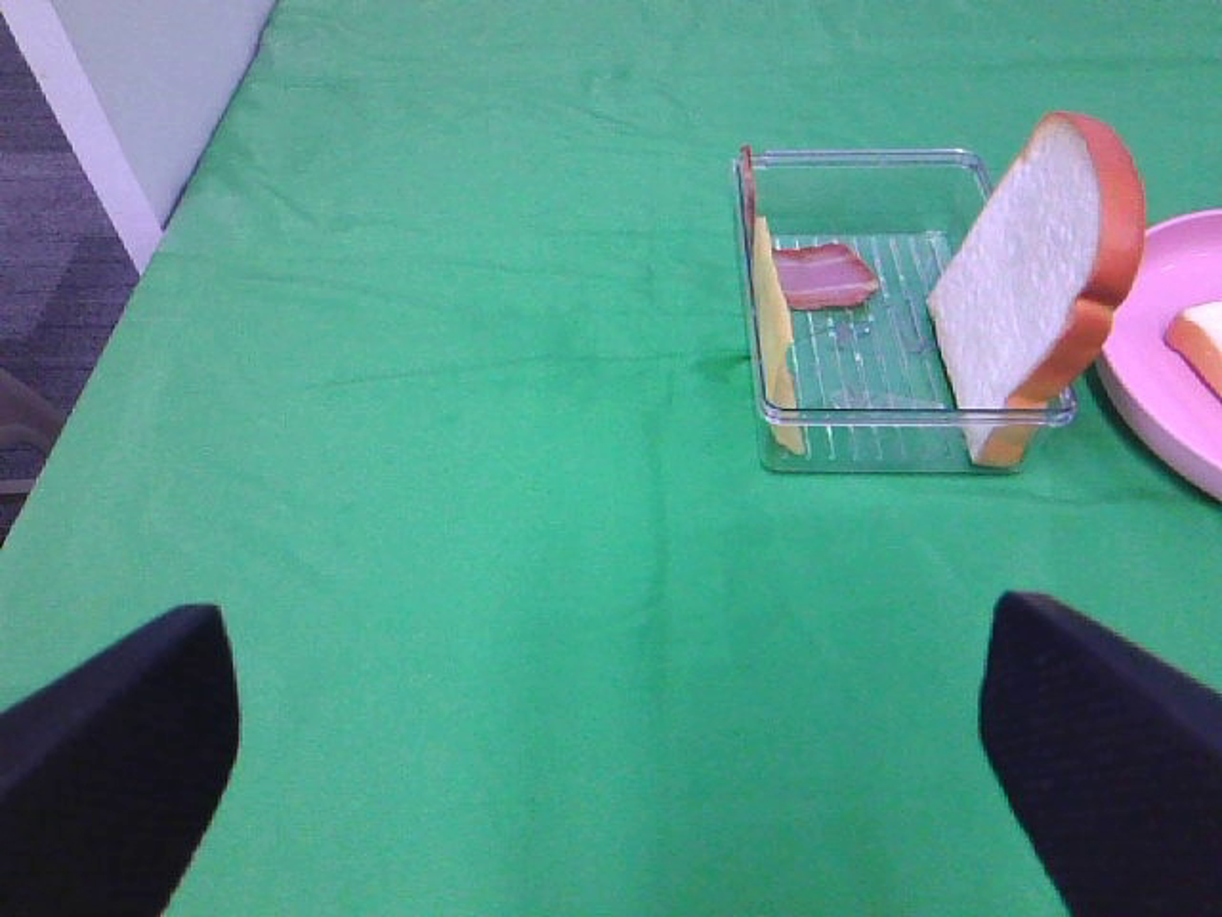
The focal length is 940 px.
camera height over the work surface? 35.7 centimetres
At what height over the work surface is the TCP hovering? 24.4 centimetres
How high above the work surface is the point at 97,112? 7.3 centimetres
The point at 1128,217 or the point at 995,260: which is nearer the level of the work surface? the point at 995,260
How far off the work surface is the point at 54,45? 11.3 centimetres
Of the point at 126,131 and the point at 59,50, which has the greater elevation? the point at 59,50
